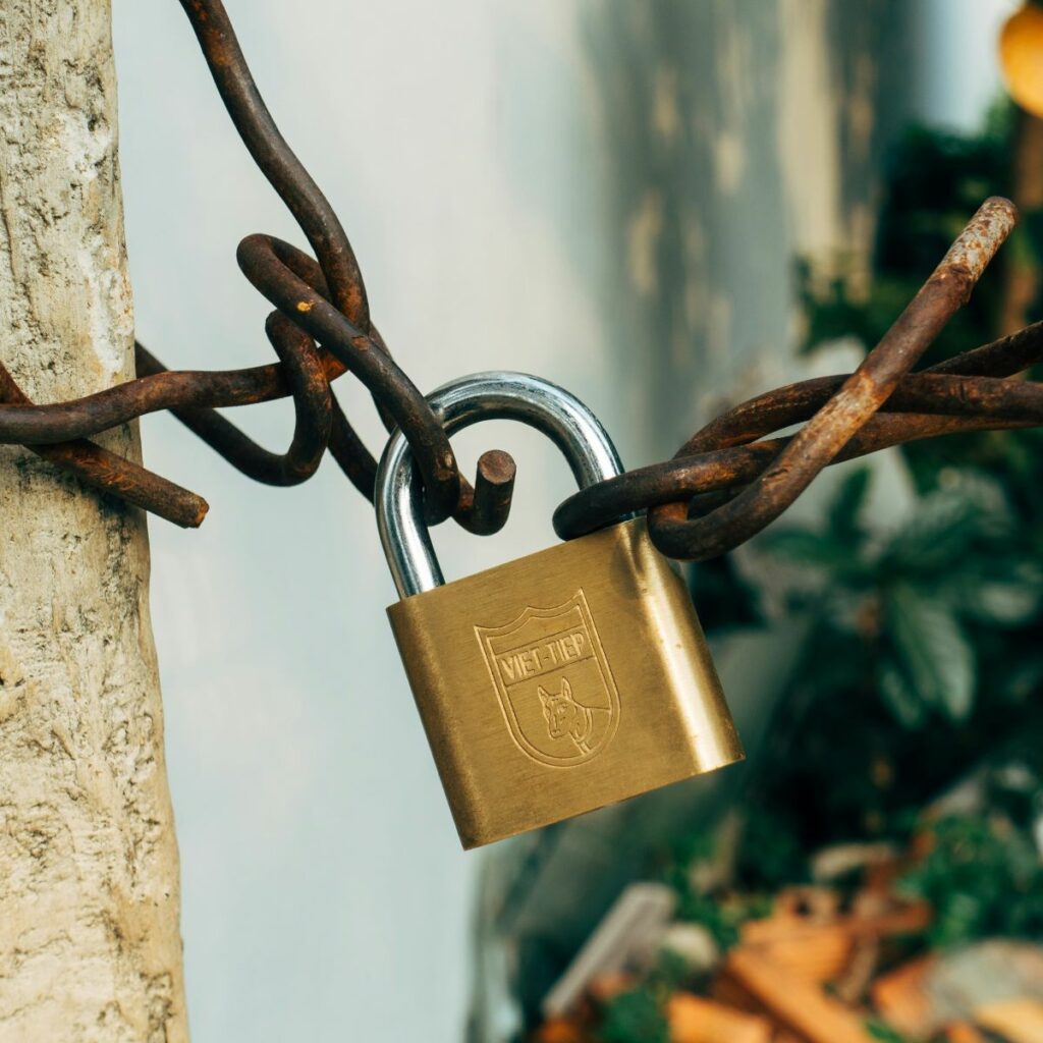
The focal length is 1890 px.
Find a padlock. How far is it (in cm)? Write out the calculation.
Location: (548, 644)
Edge pixels: (456, 381), (606, 802)
Size in the image = sqrt((606 - 456)^2 + (802 - 381)^2) = 447 px
True size: about 7.6 cm
Depth = focal length * true size / size in the image = 1890 * 7.6 / 447 = 32.1 cm
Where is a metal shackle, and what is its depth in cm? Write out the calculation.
Location: (467, 414)
Edge pixels: (379, 530), (570, 394)
Size in the image = sqrt((570 - 379)^2 + (530 - 394)^2) = 234 px
True size: about 4.0 cm
Depth = focal length * true size / size in the image = 1890 * 4.0 / 234 = 32.3 cm
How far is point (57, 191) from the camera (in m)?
0.299
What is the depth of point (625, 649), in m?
0.317
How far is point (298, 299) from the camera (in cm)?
30.0
